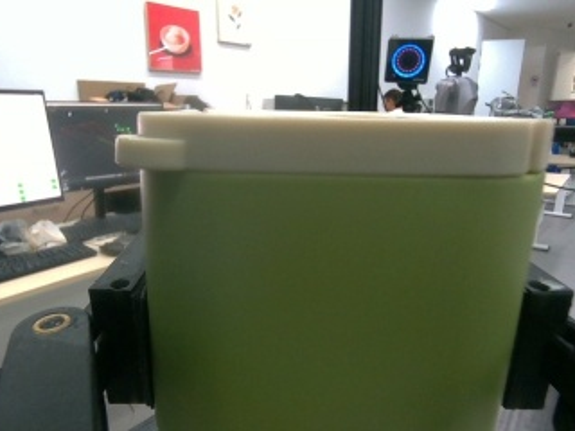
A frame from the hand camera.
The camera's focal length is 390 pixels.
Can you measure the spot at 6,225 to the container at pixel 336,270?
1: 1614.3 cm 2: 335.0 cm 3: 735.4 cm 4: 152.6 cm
4
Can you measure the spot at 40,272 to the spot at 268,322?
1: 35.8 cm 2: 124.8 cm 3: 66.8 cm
2
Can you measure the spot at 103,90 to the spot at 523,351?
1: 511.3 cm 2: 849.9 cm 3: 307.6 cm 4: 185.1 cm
3
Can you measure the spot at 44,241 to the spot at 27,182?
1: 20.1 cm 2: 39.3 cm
1
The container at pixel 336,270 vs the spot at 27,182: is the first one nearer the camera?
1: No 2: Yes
2
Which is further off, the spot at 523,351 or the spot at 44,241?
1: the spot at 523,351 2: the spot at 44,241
2
